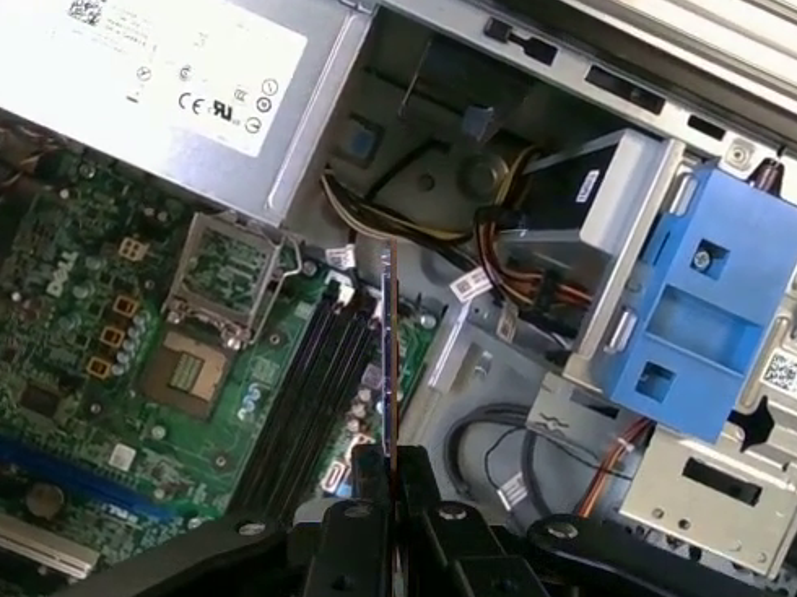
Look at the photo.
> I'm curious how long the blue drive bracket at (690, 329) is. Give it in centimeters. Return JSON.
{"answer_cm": 8.1}
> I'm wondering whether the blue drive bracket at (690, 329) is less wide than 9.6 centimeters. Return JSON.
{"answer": true}
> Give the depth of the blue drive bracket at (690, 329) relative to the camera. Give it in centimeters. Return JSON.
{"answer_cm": 21.2}
